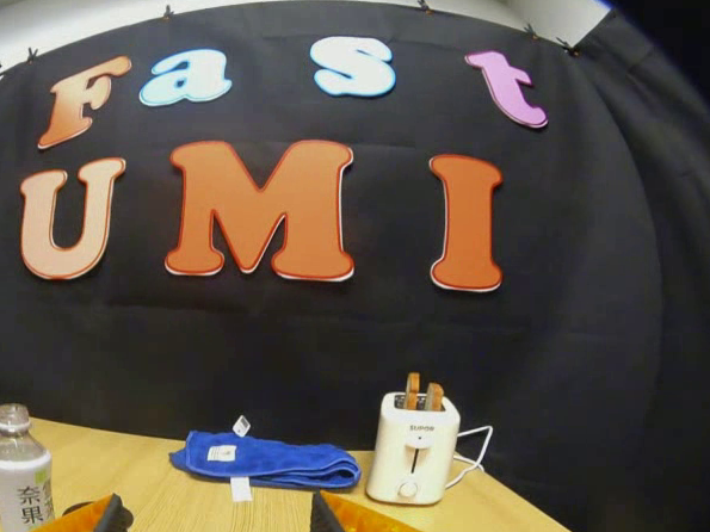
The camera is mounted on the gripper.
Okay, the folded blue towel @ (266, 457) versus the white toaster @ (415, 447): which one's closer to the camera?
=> the white toaster
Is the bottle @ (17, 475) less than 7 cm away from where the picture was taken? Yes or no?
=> no
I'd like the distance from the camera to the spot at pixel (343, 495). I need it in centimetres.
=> about 48.2 cm
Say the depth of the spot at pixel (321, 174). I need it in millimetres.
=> about 721 mm
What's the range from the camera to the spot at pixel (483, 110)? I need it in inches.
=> about 31.4 in
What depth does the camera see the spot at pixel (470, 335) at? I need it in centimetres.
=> about 70.2 cm
